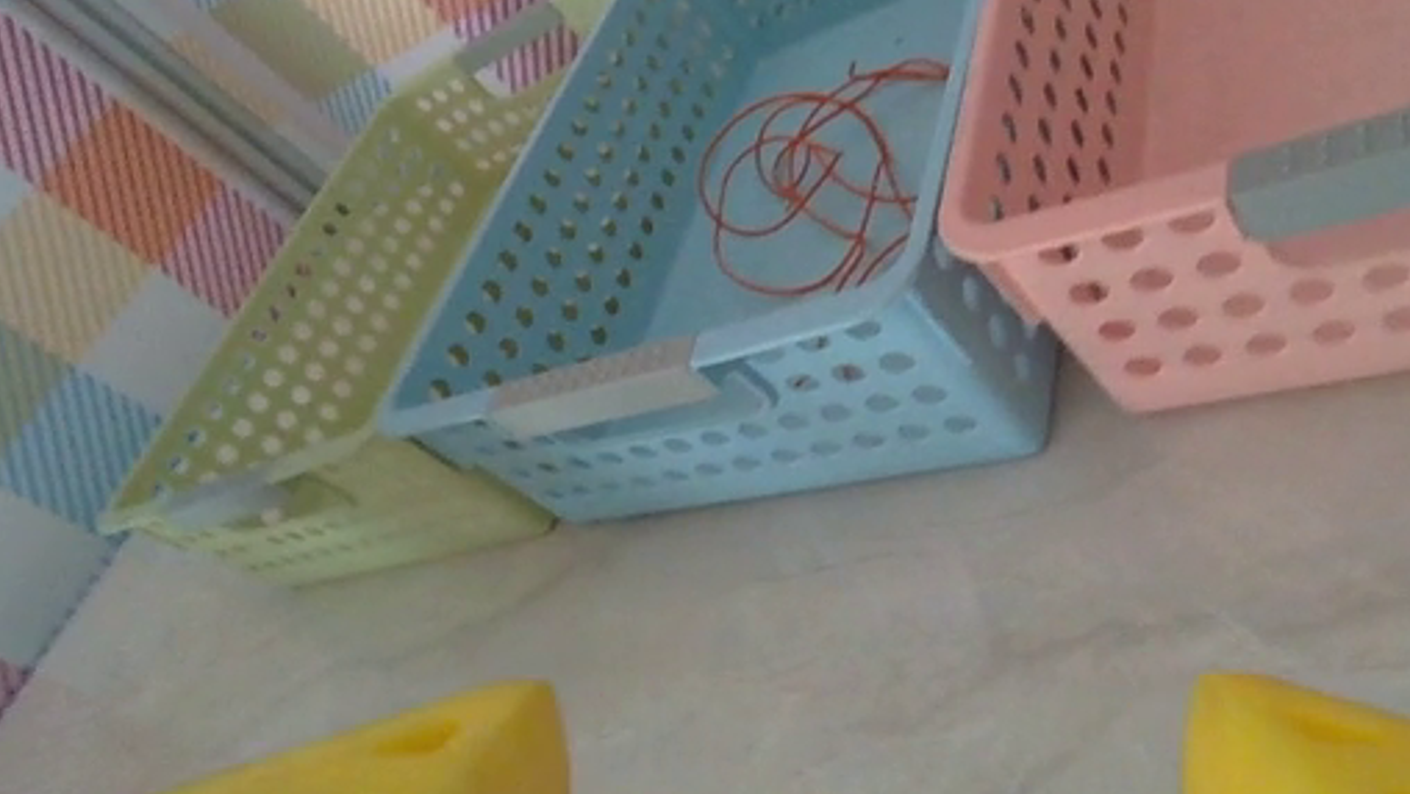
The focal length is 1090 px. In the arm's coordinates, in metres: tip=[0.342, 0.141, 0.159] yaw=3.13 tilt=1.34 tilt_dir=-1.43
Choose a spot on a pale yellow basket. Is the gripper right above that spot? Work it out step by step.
Pale yellow basket: at (270, 473)
Spot straight below the gripper: below the image
Gap right in the image: about -0.282 m
Gap up in the image: about 0.199 m
Image right, in the arm's axes = (cos(yaw), sin(yaw)) = (cos(3.13), sin(3.13)) = (-1.000, 0.012)
Image up, in the arm's axes = (-sin(yaw), cos(yaw)) = (-0.012, -1.000)
Move = gap right * image right + gap up * image up = -0.282 * (-1.000, 0.012) + 0.199 * (-0.012, -1.000) = (0.280, -0.202) m
Target = tip + move = (0.342, 0.141) + (0.280, -0.202) = (0.622, -0.061) m
Distance to move = sqrt(0.280^2 + (-0.202)^2) = 0.345 m
Lined up (within 0.02 m)? 0.345 >= 0.02, so no
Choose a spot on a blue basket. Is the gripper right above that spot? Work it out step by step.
Blue basket: at (592, 367)
Spot straight below the gripper: below the image
Gap right in the image: about -0.123 m
Gap up in the image: about 0.162 m
Image right, in the arm's axes = (cos(yaw), sin(yaw)) = (cos(3.13), sin(3.13)) = (-1.000, 0.012)
Image up, in the arm's axes = (-sin(yaw), cos(yaw)) = (-0.012, -1.000)
Move = gap right * image right + gap up * image up = -0.123 * (-1.000, 0.012) + 0.162 * (-0.012, -1.000) = (0.121, -0.163) m
Target = tip + move = (0.342, 0.141) + (0.121, -0.163) = (0.463, -0.022) m
Distance to move = sqrt(0.121^2 + (-0.163)^2) = 0.203 m
Lined up (within 0.02 m)? 0.203 >= 0.02, so no
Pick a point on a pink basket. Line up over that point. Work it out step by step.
Pink basket: at (1361, 68)
Spot straight below the gripper: below the image
Gap right in the image: about 0.084 m
Gap up in the image: about 0.237 m
Image right, in the arm's axes = (cos(yaw), sin(yaw)) = (cos(3.13), sin(3.13)) = (-1.000, 0.012)
Image up, in the arm's axes = (-sin(yaw), cos(yaw)) = (-0.012, -1.000)
Move = gap right * image right + gap up * image up = 0.084 * (-1.000, 0.012) + 0.237 * (-0.012, -1.000) = (-0.087, -0.236) m
Target = tip + move = (0.342, 0.141) + (-0.087, -0.236) = (0.255, -0.095) m
Distance to move = sqrt((-0.087)^2 + (-0.236)^2) = 0.252 m
Lined up before the move (within 0.02 m)? 0.252 >= 0.02, so no
